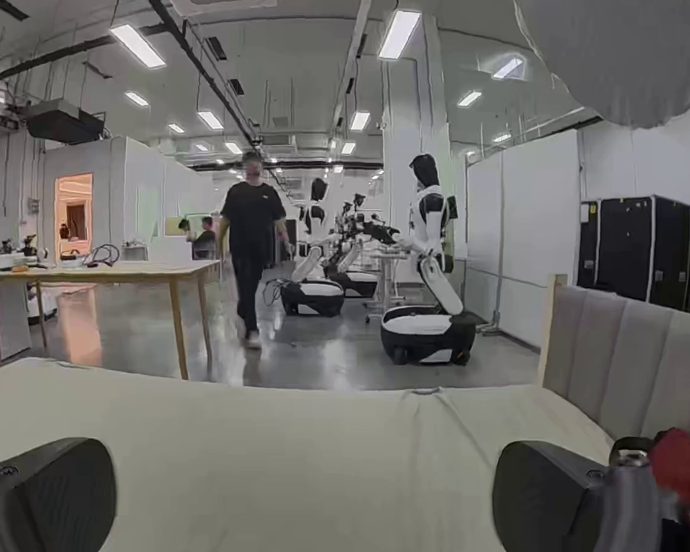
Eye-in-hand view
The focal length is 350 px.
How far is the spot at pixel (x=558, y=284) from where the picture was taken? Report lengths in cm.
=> Approx. 102.9 cm
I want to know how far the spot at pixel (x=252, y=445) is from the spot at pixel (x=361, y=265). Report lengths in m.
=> Approx. 4.538 m
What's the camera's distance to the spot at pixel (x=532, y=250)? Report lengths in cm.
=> Approx. 277.3 cm
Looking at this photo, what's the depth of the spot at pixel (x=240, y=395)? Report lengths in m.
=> Approx. 0.990 m
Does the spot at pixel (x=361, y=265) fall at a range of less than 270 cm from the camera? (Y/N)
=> N
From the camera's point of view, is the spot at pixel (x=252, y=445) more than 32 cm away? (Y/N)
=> Y
